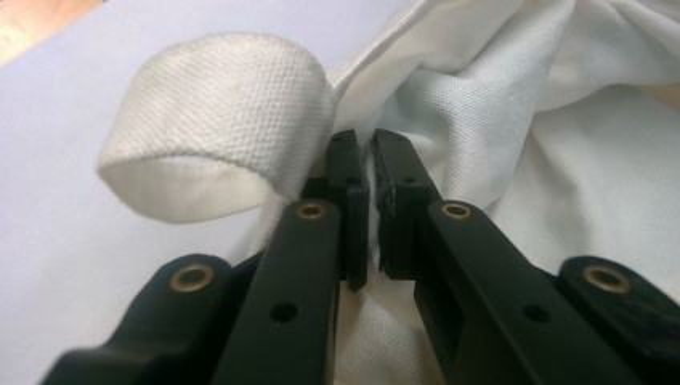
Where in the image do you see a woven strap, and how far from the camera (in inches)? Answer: (217,121), 3.0 inches
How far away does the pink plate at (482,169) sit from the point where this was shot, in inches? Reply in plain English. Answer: I can't see the pink plate here.
